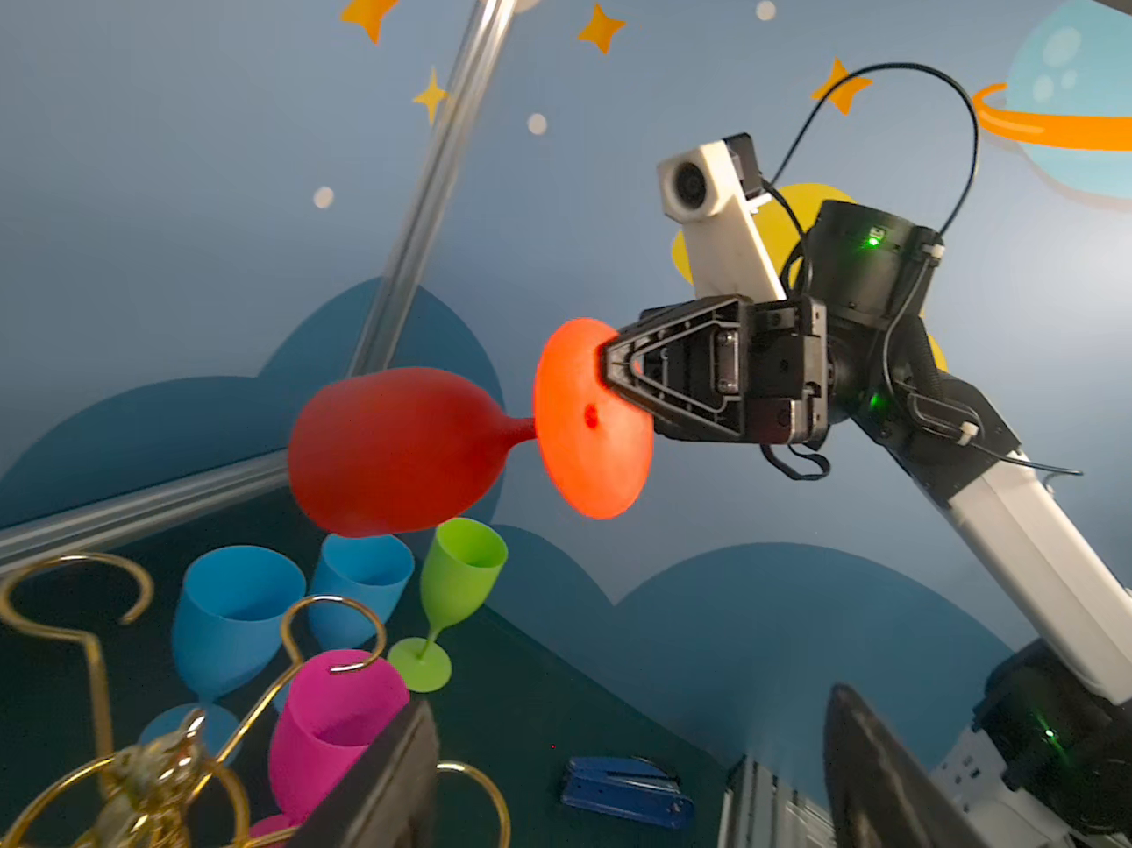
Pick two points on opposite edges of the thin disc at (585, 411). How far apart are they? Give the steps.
True span ~ 6.9 cm
Edges: (554, 334), (626, 509)
Span in pixels = sqrt((626 - 554)**2 + (509 - 334)**2) = 189 px
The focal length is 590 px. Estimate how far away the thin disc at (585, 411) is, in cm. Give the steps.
Depth = focal length * true span / span in pixels = 590 * 6.9 / 189 = 21.5 cm
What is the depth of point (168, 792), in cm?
18.9
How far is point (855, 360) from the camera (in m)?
0.341
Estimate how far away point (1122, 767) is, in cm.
35.9
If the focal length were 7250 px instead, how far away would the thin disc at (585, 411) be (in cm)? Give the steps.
Depth = focal length * true span / span in pixels = 7250 * 6.9 / 189 = 264.7 cm
